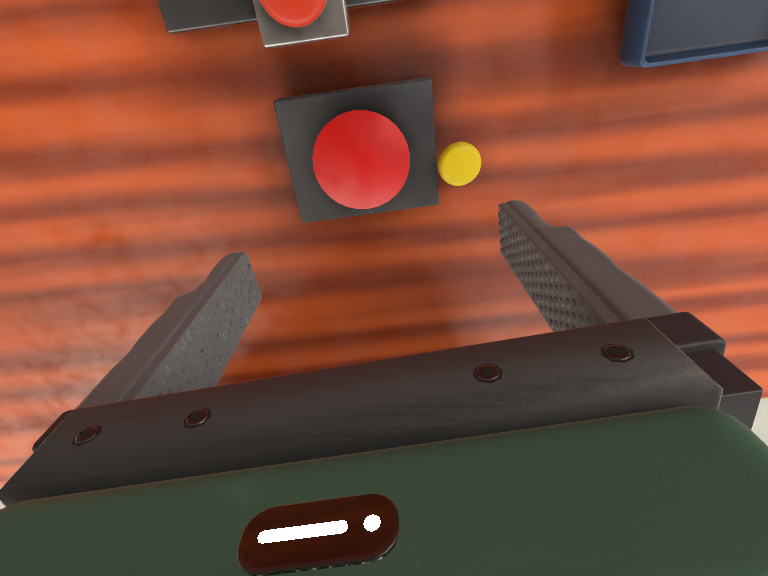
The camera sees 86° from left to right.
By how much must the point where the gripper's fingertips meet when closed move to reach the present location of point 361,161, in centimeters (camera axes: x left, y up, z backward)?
(1.1, 7.1, -9.9)

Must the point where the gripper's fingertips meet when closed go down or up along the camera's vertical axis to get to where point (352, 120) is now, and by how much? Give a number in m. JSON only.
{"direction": "up", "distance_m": 0.095}

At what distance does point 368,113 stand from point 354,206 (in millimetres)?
65

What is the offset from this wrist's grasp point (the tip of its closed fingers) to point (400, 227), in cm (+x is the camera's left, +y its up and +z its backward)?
(-1.9, 3.6, -17.3)

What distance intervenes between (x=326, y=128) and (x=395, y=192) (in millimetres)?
64

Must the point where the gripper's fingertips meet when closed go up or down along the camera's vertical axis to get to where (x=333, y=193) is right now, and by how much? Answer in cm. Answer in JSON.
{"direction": "up", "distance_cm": 5.2}

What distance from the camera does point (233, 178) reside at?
13.02 inches

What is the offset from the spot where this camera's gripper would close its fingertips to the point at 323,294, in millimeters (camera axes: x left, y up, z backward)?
(52, -22, -203)

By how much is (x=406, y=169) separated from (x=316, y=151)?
2.50 inches

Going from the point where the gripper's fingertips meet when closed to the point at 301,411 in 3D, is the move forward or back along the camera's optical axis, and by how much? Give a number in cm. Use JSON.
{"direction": "back", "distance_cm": 11.6}

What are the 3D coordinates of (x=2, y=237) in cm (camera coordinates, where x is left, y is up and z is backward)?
(31.9, 4.2, -34.7)

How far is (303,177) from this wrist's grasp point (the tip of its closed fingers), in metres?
0.15

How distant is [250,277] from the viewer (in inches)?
7.18

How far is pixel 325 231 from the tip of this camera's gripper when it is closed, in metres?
0.18

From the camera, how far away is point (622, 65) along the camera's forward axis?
0.30m

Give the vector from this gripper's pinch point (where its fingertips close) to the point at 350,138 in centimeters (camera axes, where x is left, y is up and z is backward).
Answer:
(1.8, 8.4, -9.2)

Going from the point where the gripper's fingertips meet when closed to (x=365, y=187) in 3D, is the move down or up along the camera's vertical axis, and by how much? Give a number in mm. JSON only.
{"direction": "up", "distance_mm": 55}

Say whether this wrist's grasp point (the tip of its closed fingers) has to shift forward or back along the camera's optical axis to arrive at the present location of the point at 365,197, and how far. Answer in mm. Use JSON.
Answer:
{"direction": "forward", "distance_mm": 114}

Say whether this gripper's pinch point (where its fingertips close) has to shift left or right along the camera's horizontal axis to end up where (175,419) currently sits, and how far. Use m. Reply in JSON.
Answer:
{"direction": "left", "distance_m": 0.032}

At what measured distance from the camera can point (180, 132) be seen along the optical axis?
0.31m
